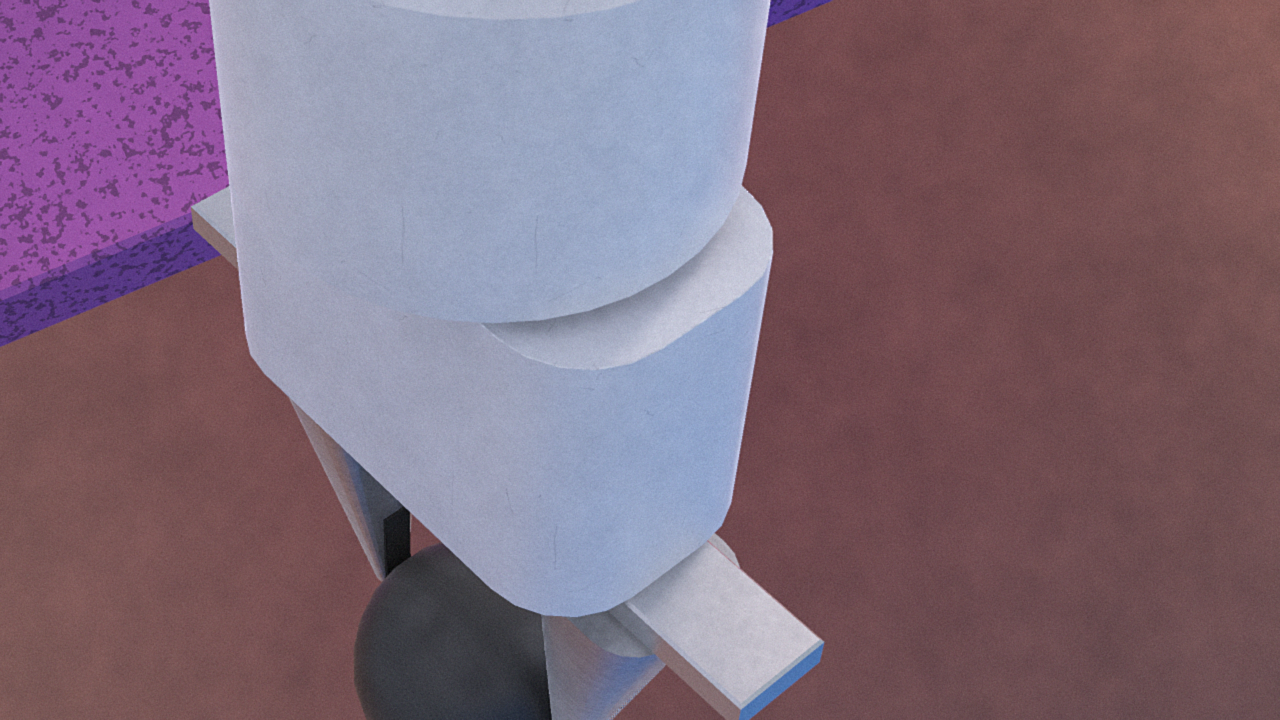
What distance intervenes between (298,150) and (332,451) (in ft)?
0.36

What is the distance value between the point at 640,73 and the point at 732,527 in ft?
3.92

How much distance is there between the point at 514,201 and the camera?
229 millimetres

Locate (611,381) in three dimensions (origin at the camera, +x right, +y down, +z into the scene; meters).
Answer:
(-0.003, 0.003, 0.246)

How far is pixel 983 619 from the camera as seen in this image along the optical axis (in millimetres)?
1381

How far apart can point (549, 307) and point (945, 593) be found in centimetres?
117.6

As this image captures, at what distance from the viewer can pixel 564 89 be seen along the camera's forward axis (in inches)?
8.59

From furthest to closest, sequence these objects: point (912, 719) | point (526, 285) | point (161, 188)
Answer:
point (912, 719), point (161, 188), point (526, 285)

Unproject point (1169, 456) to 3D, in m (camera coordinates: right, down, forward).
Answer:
(0.363, 0.066, 1.422)

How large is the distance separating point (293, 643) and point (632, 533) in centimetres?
114.1

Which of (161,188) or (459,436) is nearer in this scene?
(459,436)

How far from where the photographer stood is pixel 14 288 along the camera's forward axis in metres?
0.58

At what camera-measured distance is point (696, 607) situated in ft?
0.93

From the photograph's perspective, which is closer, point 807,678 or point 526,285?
point 526,285

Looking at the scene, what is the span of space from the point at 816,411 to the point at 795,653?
3.802 ft

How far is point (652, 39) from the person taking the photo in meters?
0.22

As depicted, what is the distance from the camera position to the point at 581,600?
11.01 inches

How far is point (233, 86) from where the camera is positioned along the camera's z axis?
0.24m

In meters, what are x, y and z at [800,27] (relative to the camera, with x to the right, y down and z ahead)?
(0.120, -0.248, 1.546)

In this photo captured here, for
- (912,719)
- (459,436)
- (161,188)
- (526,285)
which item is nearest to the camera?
(526,285)

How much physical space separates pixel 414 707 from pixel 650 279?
11.8cm

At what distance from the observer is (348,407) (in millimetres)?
290

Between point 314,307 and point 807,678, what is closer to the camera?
point 314,307
